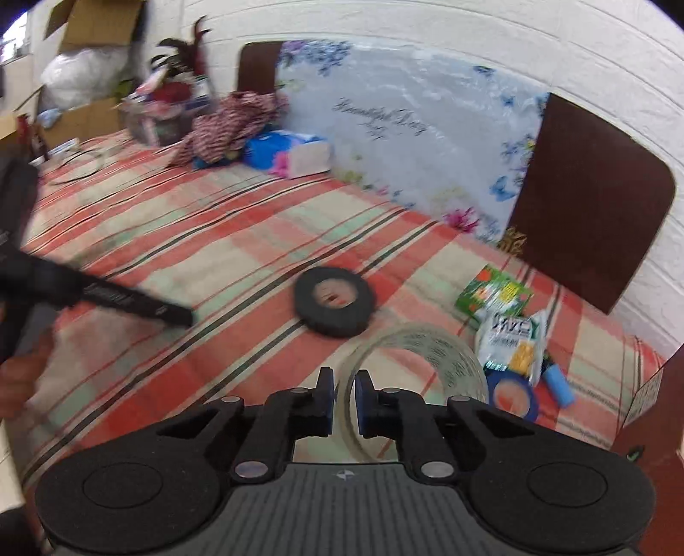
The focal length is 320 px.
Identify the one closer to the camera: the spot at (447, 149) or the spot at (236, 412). The spot at (236, 412)
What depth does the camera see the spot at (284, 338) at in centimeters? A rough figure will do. 26 centimeters
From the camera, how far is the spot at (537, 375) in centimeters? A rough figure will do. 24 centimeters
